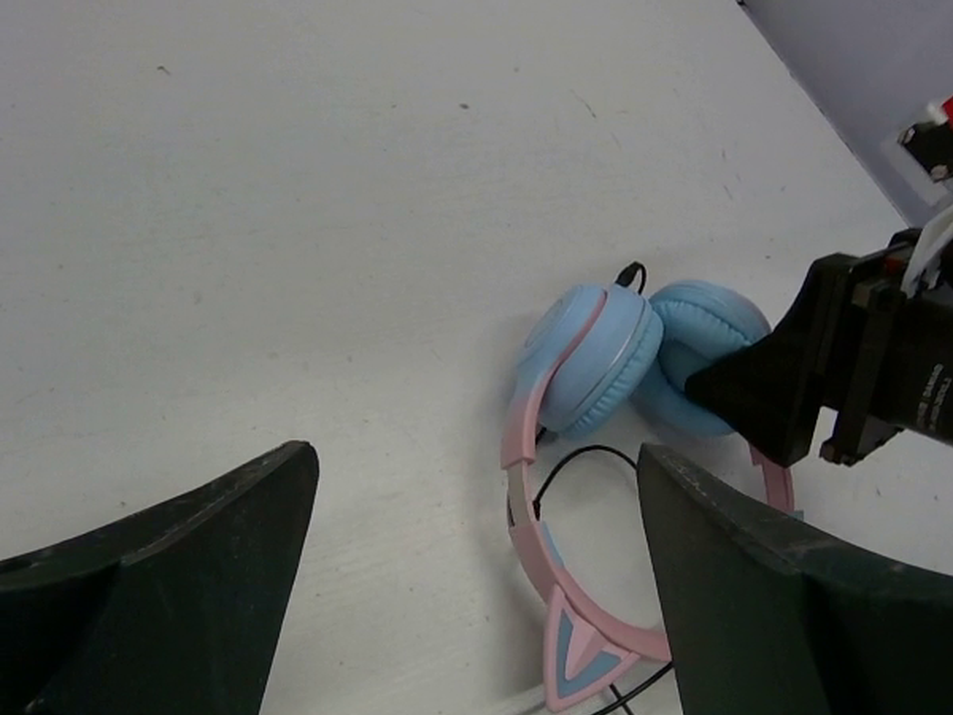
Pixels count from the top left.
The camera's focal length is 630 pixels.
Seen from the camera, the pointed cat ear lies at a depth of 27.7 cm.
Relative to the end effector, the pointed cat ear falls on the right.
Compared with the jaws, the earcup @ (x=710, y=321) is off to the right.
The forward distance from the fingertips along the gripper's pointing direction to the earcup @ (x=710, y=321) is 15.4 cm.
